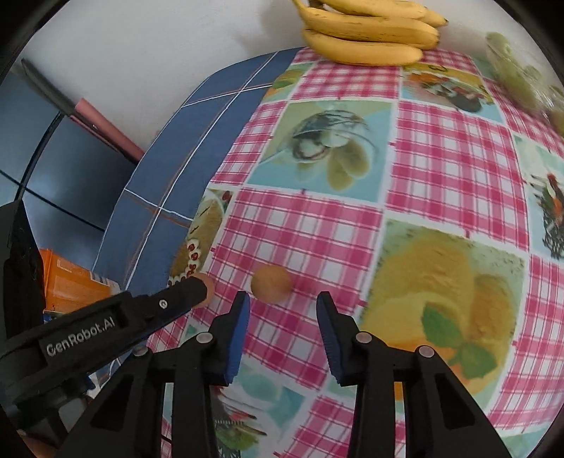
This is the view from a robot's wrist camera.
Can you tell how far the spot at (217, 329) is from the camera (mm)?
83
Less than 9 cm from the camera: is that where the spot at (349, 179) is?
No.
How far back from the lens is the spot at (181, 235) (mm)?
210
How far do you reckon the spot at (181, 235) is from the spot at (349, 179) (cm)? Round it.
17
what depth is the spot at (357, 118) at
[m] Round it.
0.17
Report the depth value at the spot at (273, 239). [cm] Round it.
16
